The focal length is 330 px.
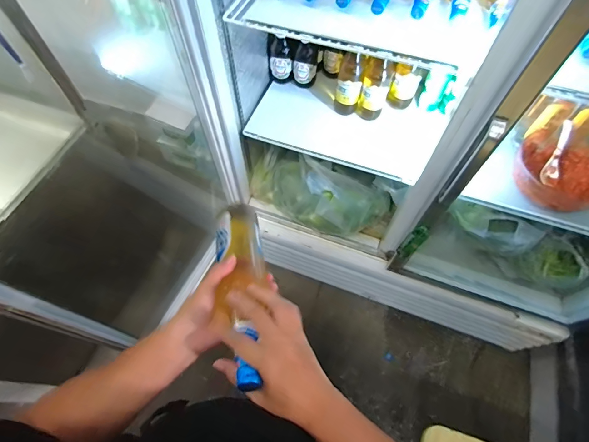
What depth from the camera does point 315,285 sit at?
5.013 feet

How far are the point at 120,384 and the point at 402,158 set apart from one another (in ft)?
2.733

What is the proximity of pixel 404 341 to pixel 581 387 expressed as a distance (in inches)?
21.51

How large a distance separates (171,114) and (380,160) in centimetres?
123.5

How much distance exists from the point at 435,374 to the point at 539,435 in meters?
0.351

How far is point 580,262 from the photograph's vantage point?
96.3 cm

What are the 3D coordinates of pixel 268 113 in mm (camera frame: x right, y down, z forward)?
(-83, -333, 1024)

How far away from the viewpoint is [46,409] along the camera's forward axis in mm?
368

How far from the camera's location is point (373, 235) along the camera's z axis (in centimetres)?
122.3

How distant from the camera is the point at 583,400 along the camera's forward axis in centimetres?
117.1

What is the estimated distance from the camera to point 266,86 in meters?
1.061

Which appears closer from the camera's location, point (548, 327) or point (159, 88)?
point (548, 327)

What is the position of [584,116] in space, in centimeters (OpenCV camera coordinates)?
(67.5, -24.5, 80.6)

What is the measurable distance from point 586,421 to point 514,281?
1.646ft

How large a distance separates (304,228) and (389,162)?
428 millimetres

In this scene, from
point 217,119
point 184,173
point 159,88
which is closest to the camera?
point 217,119

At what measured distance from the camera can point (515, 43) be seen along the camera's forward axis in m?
0.485

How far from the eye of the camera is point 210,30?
68.3 centimetres

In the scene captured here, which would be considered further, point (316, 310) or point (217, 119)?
point (316, 310)

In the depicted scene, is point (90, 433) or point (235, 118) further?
point (235, 118)

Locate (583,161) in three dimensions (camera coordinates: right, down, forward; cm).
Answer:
(70.7, -14.8, 85.0)

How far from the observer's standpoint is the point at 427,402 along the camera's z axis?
132.7 cm

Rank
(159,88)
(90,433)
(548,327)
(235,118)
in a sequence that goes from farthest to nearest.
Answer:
(159,88)
(548,327)
(235,118)
(90,433)
